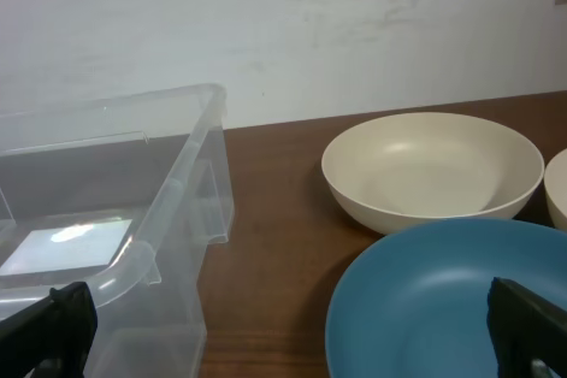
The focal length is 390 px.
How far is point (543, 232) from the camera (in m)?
0.277
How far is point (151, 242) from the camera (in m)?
0.188
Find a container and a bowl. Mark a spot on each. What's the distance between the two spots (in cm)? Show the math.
Container: pixel (64, 195), depth ≈ 45.5 cm
Bowl: pixel (420, 167), depth ≈ 45.0 cm
Offset in the image plane ≈ 41.6 cm
Depth offset = 45.5 - 45.0 = 0.5 cm
Straight-line distance = √(offset in the image plane² + depth offset²) = √(41.6² + 0.5²) = 41.6 cm
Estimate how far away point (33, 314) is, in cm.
7.4
